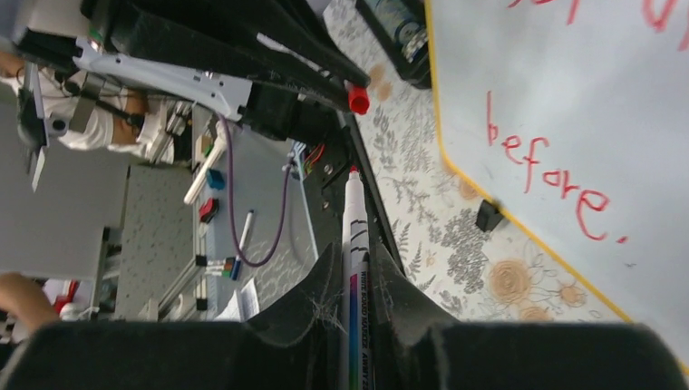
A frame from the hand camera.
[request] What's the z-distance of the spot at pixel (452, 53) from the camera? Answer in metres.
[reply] 0.31 m
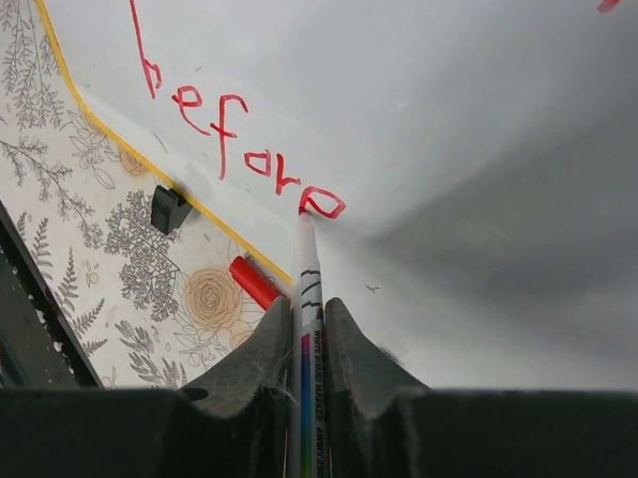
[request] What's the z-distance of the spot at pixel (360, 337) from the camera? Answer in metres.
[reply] 0.11 m
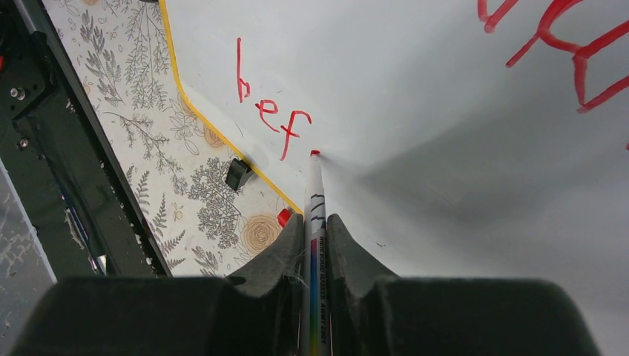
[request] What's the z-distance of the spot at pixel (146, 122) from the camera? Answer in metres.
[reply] 0.32 m
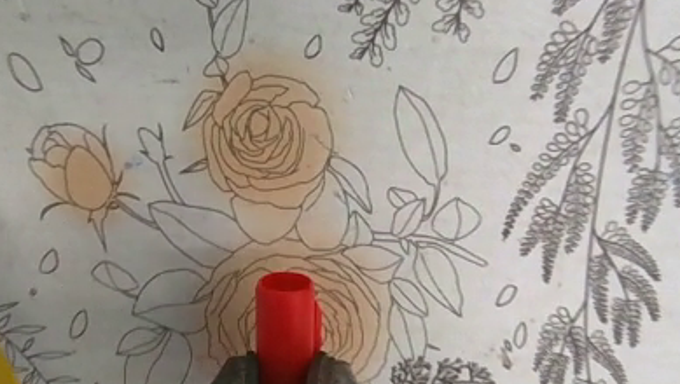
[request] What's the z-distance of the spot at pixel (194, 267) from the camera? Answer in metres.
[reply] 0.16 m
